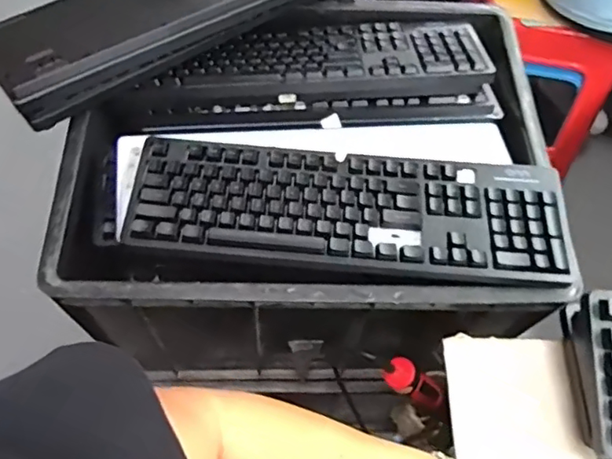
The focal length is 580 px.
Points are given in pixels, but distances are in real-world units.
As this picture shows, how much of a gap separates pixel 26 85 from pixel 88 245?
0.17 metres

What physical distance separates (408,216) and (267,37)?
32.1 centimetres

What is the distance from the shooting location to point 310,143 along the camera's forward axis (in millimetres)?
661

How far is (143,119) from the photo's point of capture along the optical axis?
0.69m

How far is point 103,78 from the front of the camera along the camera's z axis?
593mm

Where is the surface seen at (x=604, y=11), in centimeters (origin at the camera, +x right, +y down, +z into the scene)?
(53.2, -38.9, 102.6)

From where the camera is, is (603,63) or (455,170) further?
(603,63)

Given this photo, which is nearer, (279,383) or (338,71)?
(338,71)

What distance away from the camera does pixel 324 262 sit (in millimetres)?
561

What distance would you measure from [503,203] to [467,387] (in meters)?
0.19

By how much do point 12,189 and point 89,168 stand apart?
141.4 cm

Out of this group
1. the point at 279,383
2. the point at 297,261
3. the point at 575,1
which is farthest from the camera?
the point at 575,1

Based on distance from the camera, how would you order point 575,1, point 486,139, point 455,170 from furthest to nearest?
1. point 575,1
2. point 486,139
3. point 455,170

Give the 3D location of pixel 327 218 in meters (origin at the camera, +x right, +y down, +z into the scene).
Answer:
(0.021, -0.011, 0.573)

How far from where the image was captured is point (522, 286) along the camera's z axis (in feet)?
1.87

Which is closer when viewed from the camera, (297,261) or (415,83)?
(297,261)

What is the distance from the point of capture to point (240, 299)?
0.56 m

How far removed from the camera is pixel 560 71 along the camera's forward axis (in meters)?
1.22

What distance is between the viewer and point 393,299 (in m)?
0.56

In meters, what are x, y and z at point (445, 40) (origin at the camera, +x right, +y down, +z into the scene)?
(0.173, -0.235, 0.718)

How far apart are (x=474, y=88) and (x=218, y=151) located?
320 mm

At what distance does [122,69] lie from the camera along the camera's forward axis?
0.60 meters

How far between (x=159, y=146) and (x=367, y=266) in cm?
25.2
